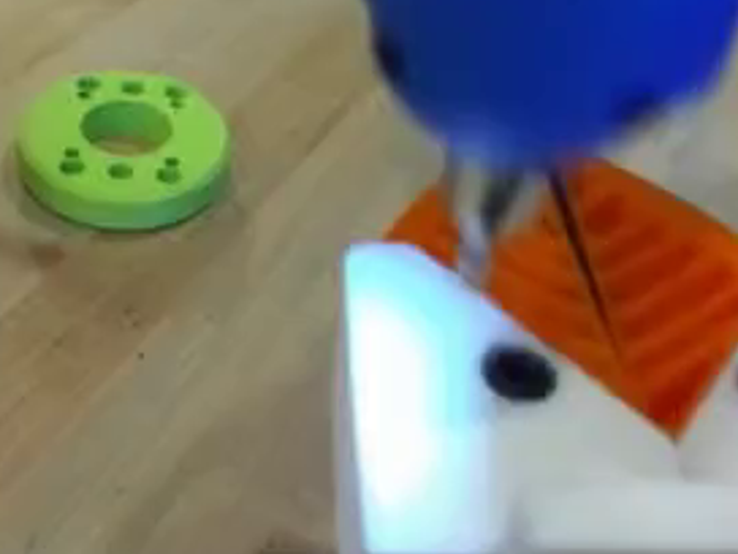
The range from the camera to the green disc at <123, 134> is 431mm.
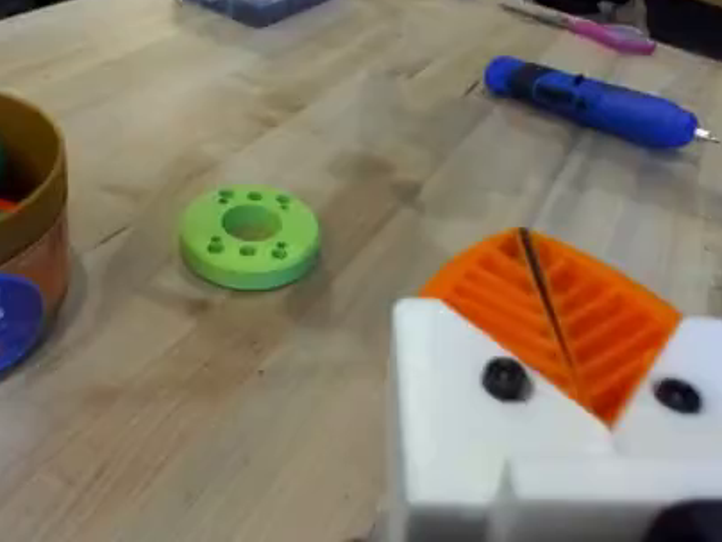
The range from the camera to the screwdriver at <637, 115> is 609mm.
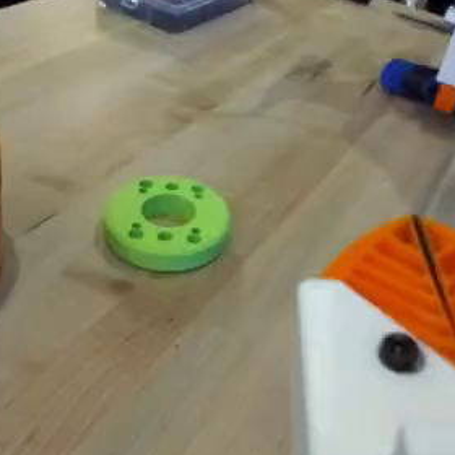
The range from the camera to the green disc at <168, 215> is 433mm.
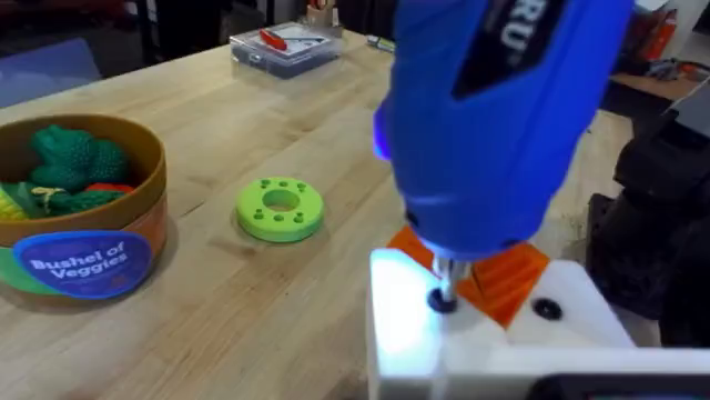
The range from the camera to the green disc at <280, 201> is 430mm.
